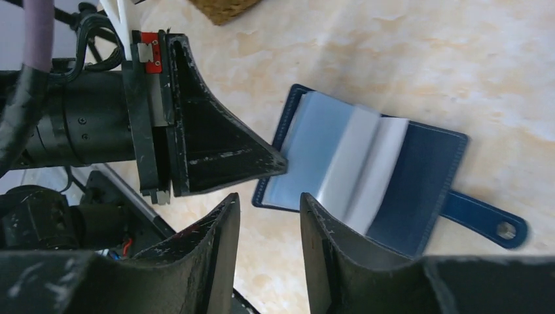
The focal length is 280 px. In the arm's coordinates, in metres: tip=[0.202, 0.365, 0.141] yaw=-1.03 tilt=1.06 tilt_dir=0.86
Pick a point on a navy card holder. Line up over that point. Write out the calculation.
Navy card holder: pixel (421, 197)
Going straight down, the gripper lands at: (338, 195)
Offset right in the image: about 0.068 m
Offset up in the image: about -0.001 m
Image right, in the arm's axes = (cos(yaw), sin(yaw)) = (cos(-1.03), sin(-1.03)) = (0.515, -0.857)
Image up, in the arm's axes = (-sin(yaw), cos(yaw)) = (0.857, 0.515)
Move = offset right * image right + offset up * image up = 0.068 * (0.515, -0.857) + (-0.001) * (0.857, 0.515) = (0.034, -0.059) m
New position = tip + move = (0.202, 0.365) + (0.034, -0.059) = (0.236, 0.306) m
Distance to move = sqrt(0.034^2 + (-0.059)^2) = 0.068 m
Already lined up (within 0.02 m)? 0.068 >= 0.02, so no
